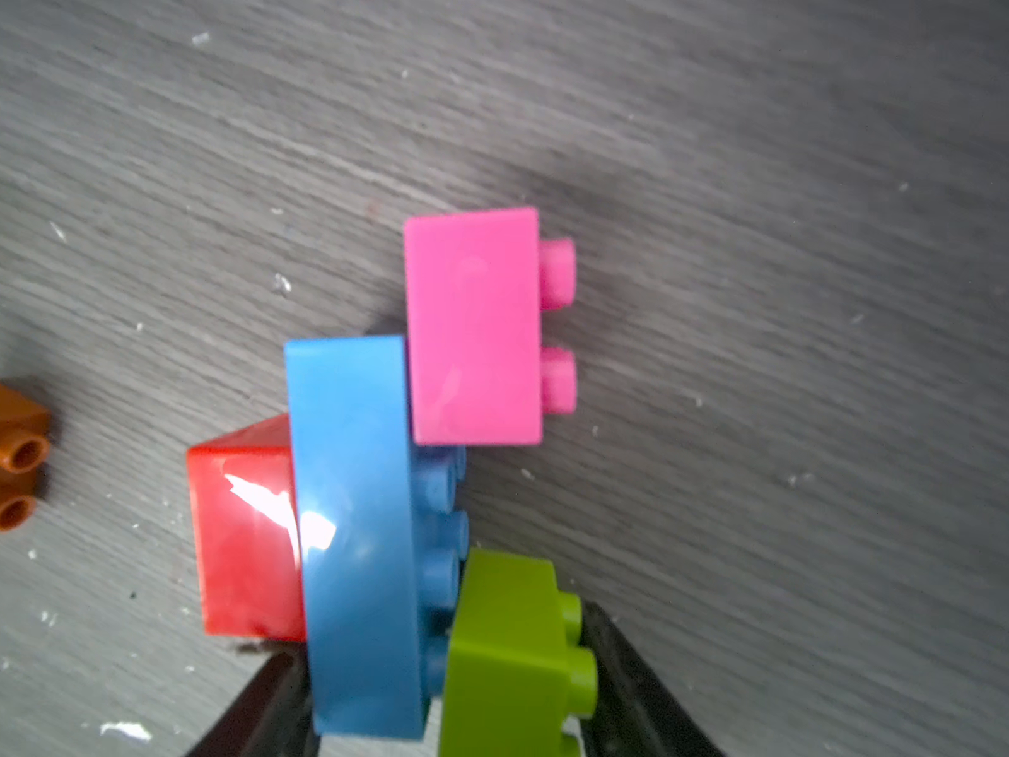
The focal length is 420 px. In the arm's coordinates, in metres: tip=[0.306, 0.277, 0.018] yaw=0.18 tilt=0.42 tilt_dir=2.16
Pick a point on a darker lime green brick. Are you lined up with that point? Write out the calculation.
Darker lime green brick: at (509, 655)
Going straight down, the gripper lands at: (472, 622)
Error right in the image ≈ 0.010 m
Error up in the image ≈ 0.015 m, ignoring height (the point only appears below the landing spot because of the viewpoint)
Image right, in the arm's axes = (cos(yaw), sin(yaw)) = (cos(0.18), sin(0.18)) = (0.984, 0.179)
Image up, in the arm's axes = (-sin(yaw), cos(yaw)) = (-0.179, 0.984)
Move = error right * image right + error up * image up = 0.010 * (0.984, 0.179) + 0.015 * (-0.179, 0.984) = (0.007, 0.017) m
Goal = tip + move = (0.306, 0.277) + (0.007, 0.017) = (0.313, 0.294) m
Distance to move = sqrt(0.007^2 + 0.017^2) = 0.018 m
Lined up (within 0.02 m)? 0.018 < 0.02, so yes
